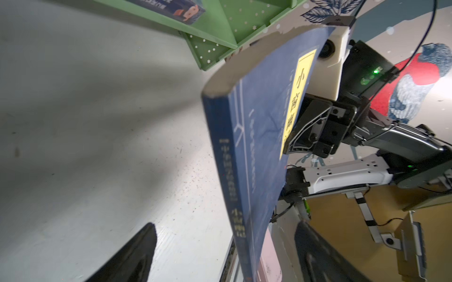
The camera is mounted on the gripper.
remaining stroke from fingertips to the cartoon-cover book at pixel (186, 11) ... 150 mm
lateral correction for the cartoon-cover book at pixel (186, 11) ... left
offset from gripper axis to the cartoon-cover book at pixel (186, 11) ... 39 mm left and 125 mm up
